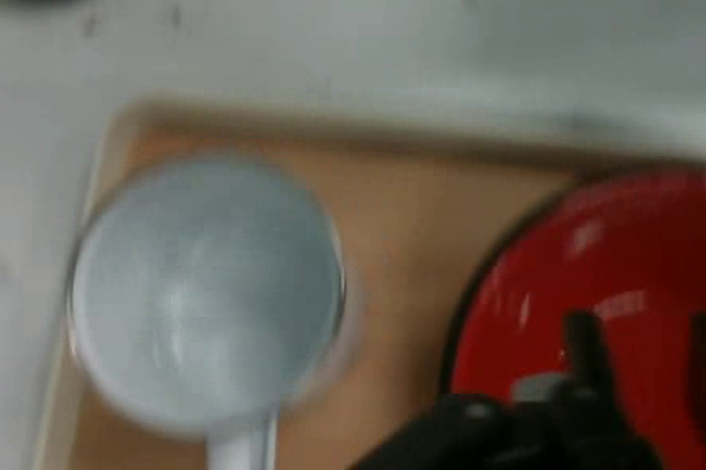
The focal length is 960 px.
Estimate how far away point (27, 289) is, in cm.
39.0
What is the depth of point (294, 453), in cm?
37.4
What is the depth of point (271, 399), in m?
0.32
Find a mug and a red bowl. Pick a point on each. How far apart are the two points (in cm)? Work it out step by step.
Mug: pixel (206, 287), depth ≈ 34.2 cm
Red bowl: pixel (692, 262), depth ≈ 35.9 cm
Offset across the image ≈ 17.6 cm
Depth offset = 35.9 − 34.2 = 1.7 cm
Total distance = √(offset across the image² + depth offset²) = √(17.6² + 1.7²) = 17.7 cm
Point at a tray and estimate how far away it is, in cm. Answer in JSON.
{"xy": [421, 214], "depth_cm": 39.2}
